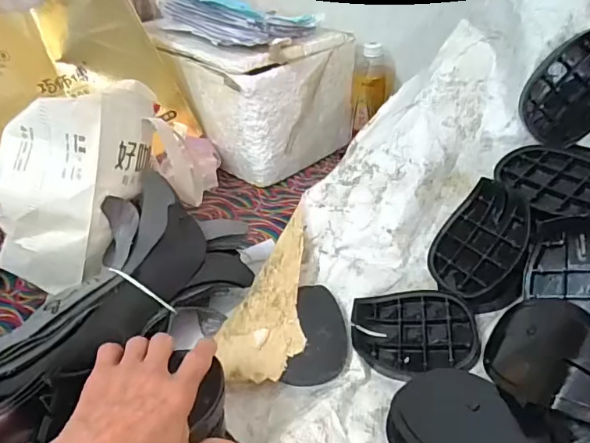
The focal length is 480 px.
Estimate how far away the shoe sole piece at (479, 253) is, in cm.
49.8
